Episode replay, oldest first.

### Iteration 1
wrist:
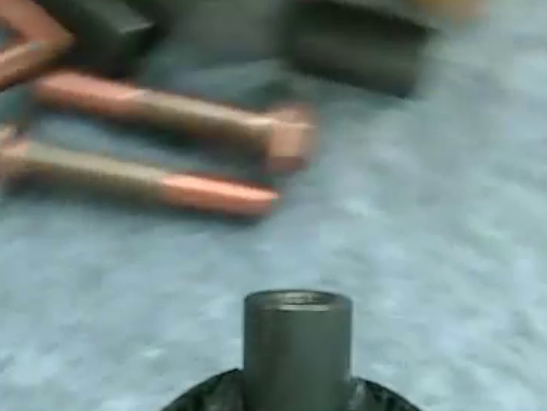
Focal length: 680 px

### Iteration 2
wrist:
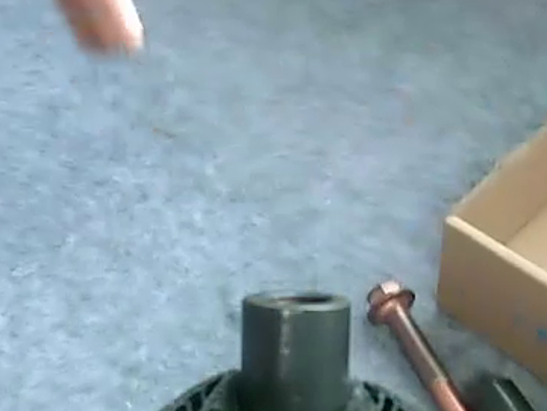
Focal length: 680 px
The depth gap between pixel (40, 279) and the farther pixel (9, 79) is 11 cm.
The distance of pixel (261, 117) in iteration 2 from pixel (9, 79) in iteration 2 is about 16 cm.
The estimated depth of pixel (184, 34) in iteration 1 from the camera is 19 cm.
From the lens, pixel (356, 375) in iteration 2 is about 25 cm away.
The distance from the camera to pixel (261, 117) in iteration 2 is 37 cm.
